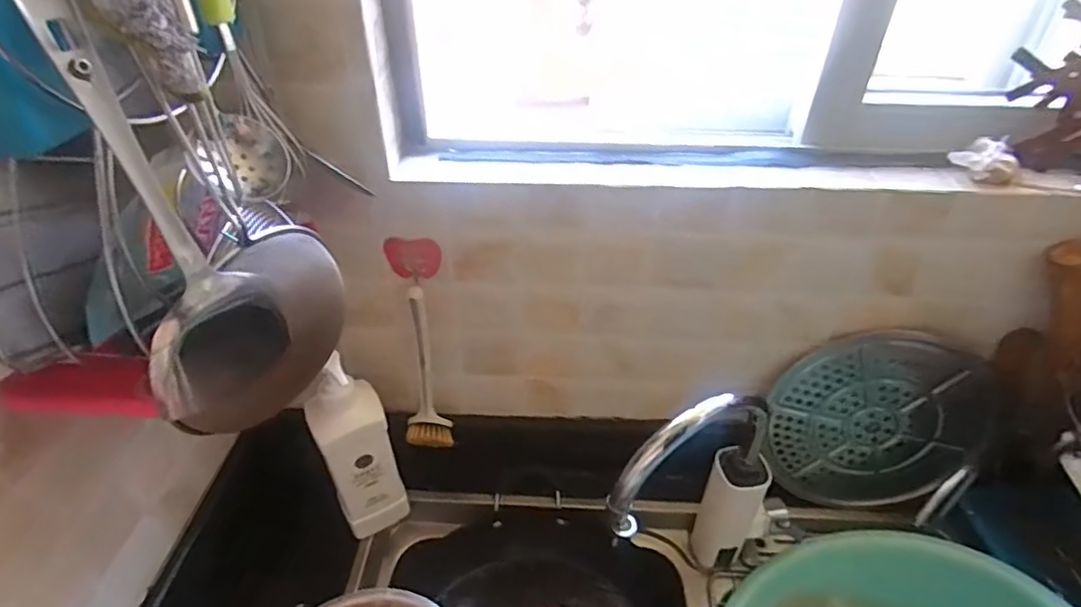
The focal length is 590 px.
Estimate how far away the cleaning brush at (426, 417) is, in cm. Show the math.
Edge pixels: (417, 280), (417, 446)
Actual size parallel to the image plane ≈ 20.1 cm
Size in pixels = 446 - 280 = 166 px
Distance from the camera = focal length · actual size / size in pixels = 590 · 20.1 / 166 = 71.4 cm
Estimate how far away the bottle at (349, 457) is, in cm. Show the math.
Edge pixels: (329, 358), (395, 524)
Actual size parallel to the image plane ≈ 21.5 cm
Size in pixels = √((395 - 329)² + (524 - 358)²) = 179 px
Distance from the camera = focal length · actual size / size in pixels = 590 · 21.5 / 179 = 70.9 cm
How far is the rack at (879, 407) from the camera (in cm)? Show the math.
Edge pixels: (768, 421), (994, 421)
Actual size parallel to the image plane ≈ 29.0 cm
Size in pixels = 994 - 768 = 226 px
Distance from the camera = focal length · actual size / size in pixels = 590 · 29.0 / 226 = 75.7 cm
